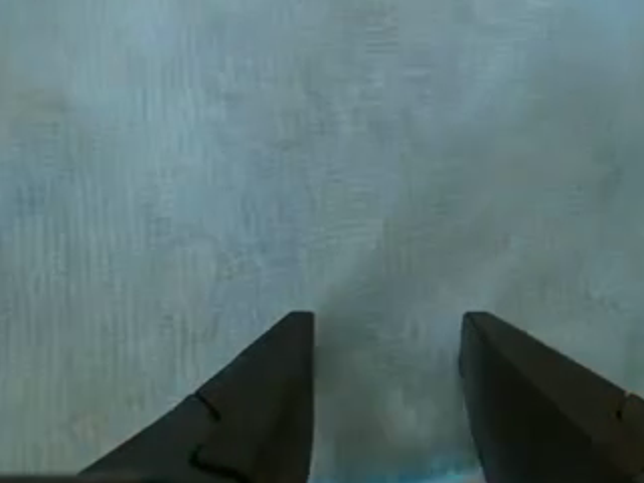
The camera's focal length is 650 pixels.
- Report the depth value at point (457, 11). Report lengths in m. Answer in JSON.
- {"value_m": 0.126}
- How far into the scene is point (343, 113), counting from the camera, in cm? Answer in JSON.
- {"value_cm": 12.0}
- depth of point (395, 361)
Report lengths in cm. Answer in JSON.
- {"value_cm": 11.2}
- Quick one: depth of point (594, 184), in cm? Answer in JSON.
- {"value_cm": 11.9}
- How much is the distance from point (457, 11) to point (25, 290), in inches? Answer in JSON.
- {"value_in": 3.8}
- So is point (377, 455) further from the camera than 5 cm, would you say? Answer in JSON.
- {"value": true}
